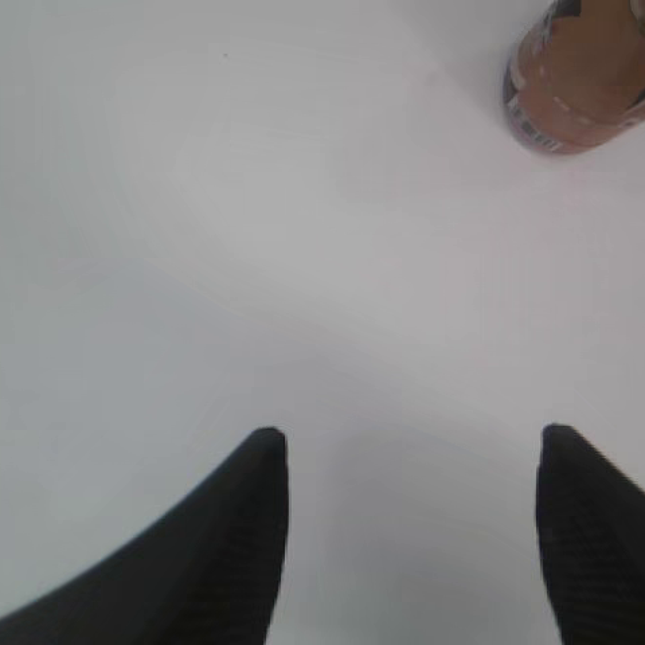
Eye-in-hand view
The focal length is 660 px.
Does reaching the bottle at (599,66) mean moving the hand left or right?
Right, I think.

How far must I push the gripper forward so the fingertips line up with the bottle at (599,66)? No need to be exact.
About 13 centimeters along the axis.

